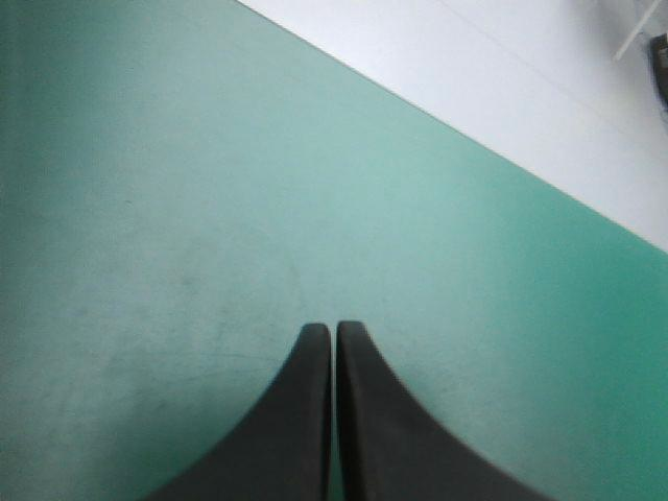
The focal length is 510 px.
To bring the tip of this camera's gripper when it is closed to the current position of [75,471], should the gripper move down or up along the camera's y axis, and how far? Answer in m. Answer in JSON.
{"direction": "down", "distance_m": 0.111}

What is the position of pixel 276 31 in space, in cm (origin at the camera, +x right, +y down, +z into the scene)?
(-5.5, -19.7, 52.9)

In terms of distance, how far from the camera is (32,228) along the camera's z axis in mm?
332

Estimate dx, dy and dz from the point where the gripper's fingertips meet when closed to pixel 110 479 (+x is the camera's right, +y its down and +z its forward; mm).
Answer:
(-131, 119, 187)

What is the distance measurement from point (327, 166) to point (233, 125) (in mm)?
99

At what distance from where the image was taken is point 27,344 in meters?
0.31

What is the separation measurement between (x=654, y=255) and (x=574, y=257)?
0.26 m

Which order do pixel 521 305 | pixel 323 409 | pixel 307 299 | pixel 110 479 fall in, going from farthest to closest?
pixel 521 305 → pixel 307 299 → pixel 110 479 → pixel 323 409

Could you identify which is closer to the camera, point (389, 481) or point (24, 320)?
point (389, 481)

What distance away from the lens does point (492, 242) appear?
60.8 centimetres

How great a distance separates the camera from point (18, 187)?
33.5cm

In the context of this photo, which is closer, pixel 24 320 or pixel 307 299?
pixel 24 320

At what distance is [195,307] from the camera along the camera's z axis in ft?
1.23

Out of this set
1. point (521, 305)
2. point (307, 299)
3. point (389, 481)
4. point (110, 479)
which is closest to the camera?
point (389, 481)

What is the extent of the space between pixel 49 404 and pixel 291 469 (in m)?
0.30

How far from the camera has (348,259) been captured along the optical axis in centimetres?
47.2

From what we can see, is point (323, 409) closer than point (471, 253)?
Yes

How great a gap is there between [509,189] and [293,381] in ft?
2.10

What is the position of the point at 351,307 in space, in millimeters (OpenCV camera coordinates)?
(19, 73, 453)

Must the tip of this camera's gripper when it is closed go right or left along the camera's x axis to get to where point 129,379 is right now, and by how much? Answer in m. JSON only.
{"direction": "left", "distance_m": 0.129}

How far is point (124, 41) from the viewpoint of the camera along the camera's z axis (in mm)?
421

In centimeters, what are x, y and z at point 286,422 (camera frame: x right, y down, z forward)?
(-0.6, 2.9, 7.7)

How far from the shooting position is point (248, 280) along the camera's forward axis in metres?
0.41

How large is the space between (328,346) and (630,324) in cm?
75.8

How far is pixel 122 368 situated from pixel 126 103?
0.656 ft

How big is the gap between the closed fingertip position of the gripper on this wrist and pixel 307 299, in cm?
31.3

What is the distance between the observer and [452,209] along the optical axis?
0.59 m
